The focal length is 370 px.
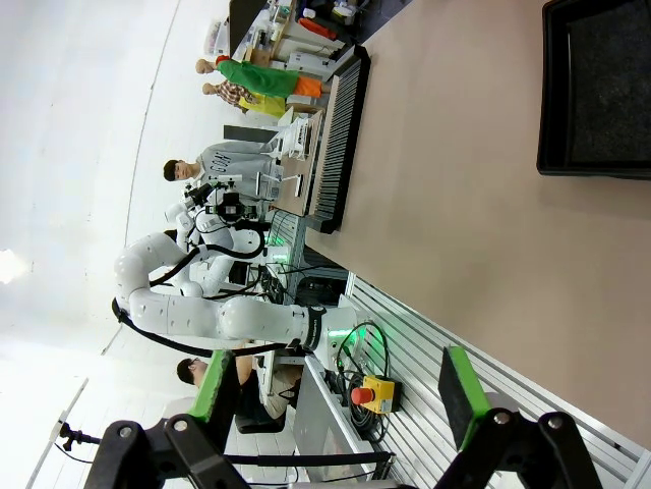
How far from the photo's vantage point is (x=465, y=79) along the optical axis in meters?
0.455

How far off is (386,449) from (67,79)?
5838 millimetres

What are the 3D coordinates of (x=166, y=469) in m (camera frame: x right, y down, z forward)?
(-0.054, 0.073, 0.100)

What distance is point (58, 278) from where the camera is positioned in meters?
4.515

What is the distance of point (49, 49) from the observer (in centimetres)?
365.9

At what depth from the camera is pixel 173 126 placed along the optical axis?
15.495ft

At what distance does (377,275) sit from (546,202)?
379 mm

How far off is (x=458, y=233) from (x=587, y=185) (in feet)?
0.647

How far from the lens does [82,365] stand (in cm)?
374.4

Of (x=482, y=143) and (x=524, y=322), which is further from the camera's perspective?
(x=482, y=143)

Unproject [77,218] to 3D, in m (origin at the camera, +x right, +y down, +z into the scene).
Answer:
(-3.656, -0.506, 4.476)

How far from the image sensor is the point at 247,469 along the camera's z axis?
2.852 m

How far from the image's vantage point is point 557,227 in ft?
0.963

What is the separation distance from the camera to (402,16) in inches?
26.44

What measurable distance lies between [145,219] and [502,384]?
17.436 feet

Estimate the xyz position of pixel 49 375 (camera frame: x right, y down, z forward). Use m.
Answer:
(-3.282, 1.444, 3.250)

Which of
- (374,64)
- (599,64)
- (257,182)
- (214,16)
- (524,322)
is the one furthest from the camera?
(214,16)

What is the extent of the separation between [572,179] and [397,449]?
0.697m

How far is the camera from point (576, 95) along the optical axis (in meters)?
0.261

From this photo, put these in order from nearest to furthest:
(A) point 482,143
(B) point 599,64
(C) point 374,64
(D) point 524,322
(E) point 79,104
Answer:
(B) point 599,64 < (D) point 524,322 < (A) point 482,143 < (C) point 374,64 < (E) point 79,104

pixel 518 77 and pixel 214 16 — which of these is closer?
pixel 518 77

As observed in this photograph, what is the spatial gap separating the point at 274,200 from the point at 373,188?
2.311 m
